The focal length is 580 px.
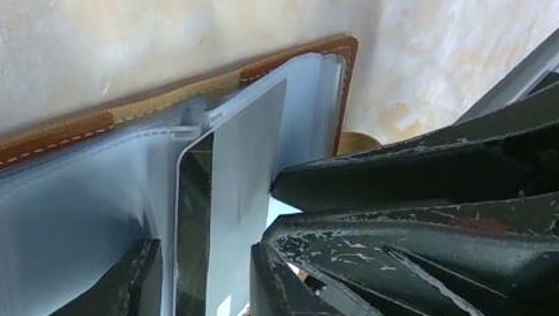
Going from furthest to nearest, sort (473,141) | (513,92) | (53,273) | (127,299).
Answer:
(513,92) → (473,141) → (53,273) → (127,299)

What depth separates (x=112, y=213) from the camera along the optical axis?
13.4 centimetres

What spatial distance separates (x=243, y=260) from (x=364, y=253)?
0.137ft

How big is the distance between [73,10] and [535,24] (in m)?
0.33

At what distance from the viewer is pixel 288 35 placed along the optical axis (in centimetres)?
17.4

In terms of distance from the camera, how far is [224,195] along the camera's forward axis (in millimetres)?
165

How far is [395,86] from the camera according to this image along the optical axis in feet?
0.82

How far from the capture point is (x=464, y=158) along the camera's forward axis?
17.7 centimetres

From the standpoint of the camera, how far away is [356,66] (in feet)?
0.71

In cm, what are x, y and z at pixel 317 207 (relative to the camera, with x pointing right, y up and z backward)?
(1.1, -1.6, -19.1)

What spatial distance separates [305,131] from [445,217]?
5.6cm

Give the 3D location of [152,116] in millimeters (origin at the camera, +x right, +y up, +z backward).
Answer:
(-30, 10, -136)

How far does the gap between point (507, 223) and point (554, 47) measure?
33.0cm

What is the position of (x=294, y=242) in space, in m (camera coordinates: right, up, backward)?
(0.004, -0.025, -0.173)

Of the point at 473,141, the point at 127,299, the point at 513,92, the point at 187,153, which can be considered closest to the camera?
the point at 127,299

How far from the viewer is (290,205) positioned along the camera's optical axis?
0.19 meters

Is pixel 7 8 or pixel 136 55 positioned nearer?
pixel 7 8

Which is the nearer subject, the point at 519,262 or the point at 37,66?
the point at 37,66

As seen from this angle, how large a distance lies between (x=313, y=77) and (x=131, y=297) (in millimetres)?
106

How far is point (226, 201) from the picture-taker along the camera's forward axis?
0.17 m

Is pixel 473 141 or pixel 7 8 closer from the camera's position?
pixel 7 8

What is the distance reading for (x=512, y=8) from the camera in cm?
32.3

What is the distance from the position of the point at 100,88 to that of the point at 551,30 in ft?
1.18
